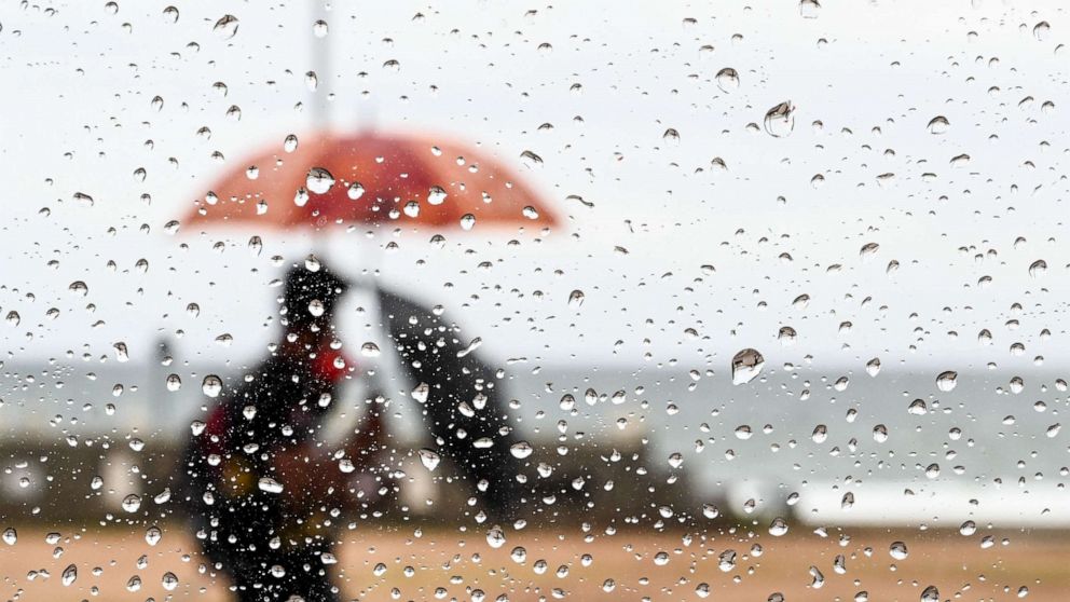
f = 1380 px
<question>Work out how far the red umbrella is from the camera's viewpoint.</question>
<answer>3.80 metres.</answer>
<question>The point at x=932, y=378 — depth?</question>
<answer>3.86 metres.</answer>
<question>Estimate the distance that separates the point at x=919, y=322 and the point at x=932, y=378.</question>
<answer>0.16 metres.</answer>
